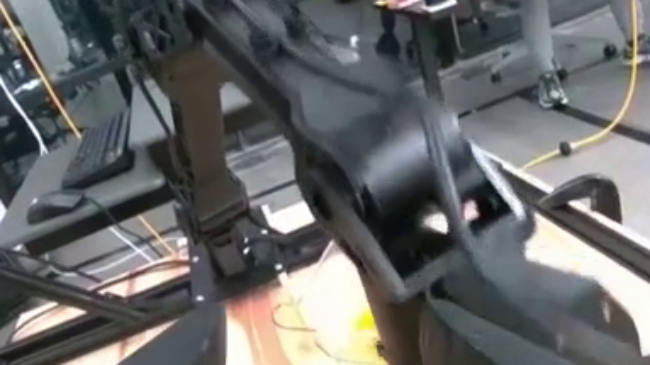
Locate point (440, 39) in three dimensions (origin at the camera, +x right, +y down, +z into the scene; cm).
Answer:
(73.1, -91.2, 368.9)

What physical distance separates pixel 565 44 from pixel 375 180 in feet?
12.282

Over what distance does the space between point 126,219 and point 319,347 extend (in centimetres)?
58.9

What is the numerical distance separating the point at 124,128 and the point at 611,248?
1045 millimetres

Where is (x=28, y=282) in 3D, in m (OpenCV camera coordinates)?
(-0.360, 0.120, 0.626)

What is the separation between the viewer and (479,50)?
3.793m

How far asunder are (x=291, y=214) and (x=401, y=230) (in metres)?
0.611

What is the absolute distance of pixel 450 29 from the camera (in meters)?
3.671

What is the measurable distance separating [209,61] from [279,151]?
3.018m

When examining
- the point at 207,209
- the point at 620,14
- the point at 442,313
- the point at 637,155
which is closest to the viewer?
the point at 442,313

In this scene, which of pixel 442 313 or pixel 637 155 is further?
pixel 637 155

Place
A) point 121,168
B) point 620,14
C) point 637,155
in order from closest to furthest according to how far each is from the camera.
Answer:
1. point 121,168
2. point 637,155
3. point 620,14

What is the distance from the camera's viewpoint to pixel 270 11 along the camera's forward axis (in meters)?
0.345

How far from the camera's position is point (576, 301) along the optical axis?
23.3 centimetres

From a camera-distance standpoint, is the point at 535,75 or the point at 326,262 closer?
the point at 326,262

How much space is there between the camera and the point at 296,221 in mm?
823

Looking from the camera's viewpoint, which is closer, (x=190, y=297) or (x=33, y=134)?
(x=190, y=297)

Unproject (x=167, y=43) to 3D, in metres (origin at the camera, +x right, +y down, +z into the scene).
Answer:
(-0.120, -0.105, 0.414)

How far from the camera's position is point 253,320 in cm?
63.7

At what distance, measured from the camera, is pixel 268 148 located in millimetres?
3535

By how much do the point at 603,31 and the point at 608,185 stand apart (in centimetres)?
343.5

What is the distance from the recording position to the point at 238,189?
25.47 inches

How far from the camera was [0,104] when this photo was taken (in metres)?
3.415
